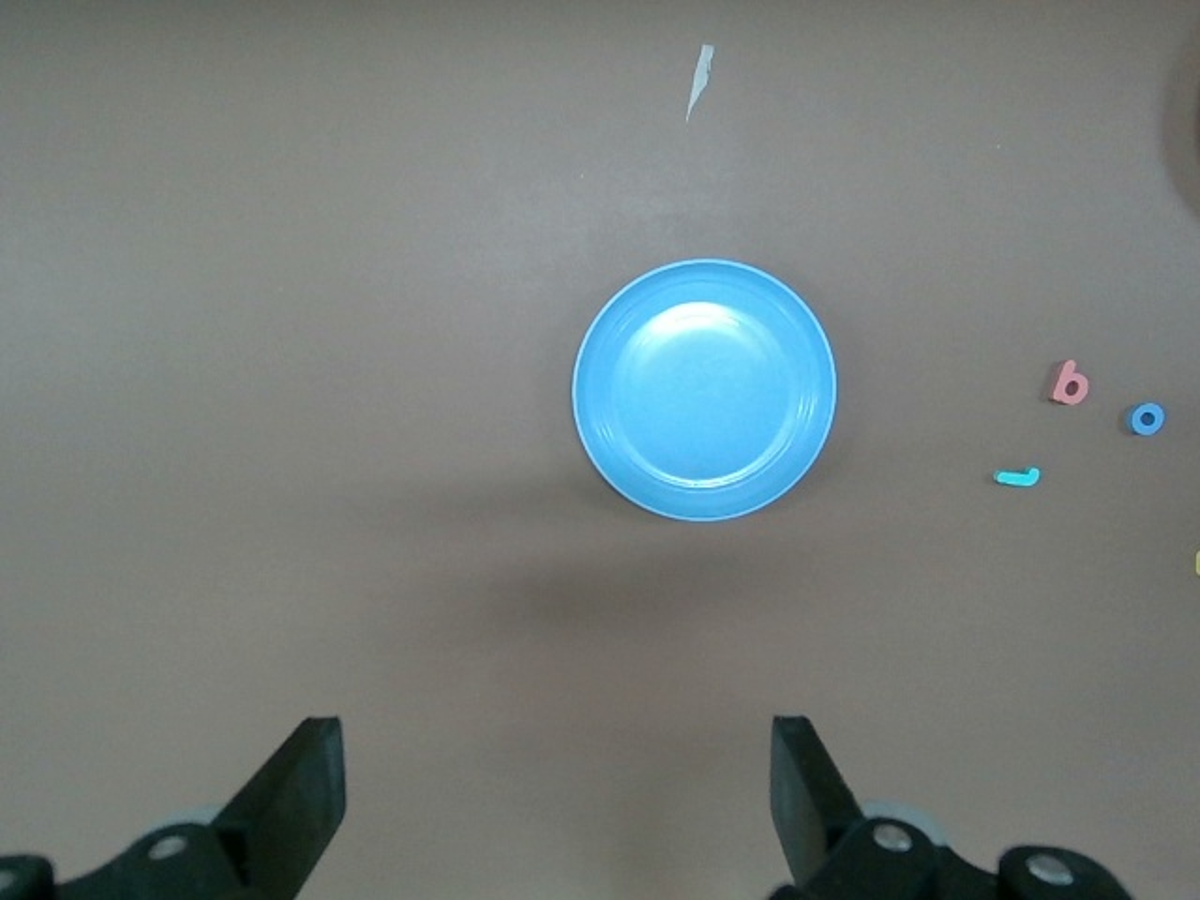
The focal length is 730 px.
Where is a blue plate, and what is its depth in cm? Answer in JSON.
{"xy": [705, 379], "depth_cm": 56.0}
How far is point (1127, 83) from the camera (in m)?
0.530
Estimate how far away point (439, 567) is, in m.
0.594
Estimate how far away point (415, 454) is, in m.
0.580
